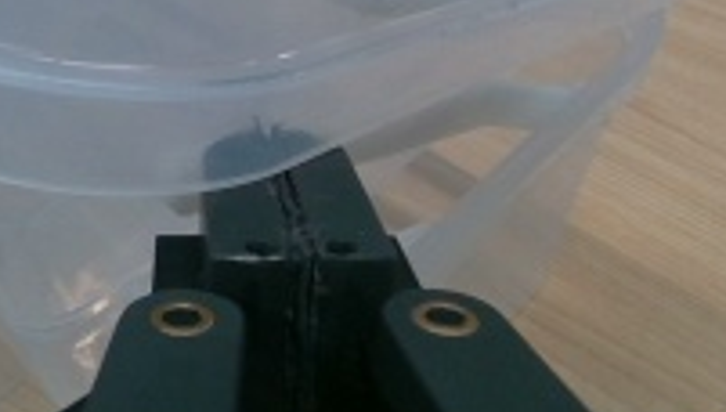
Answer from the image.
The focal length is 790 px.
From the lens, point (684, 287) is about ten inches away.
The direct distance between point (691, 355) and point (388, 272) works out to eight inches.
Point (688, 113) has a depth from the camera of twelve inches.
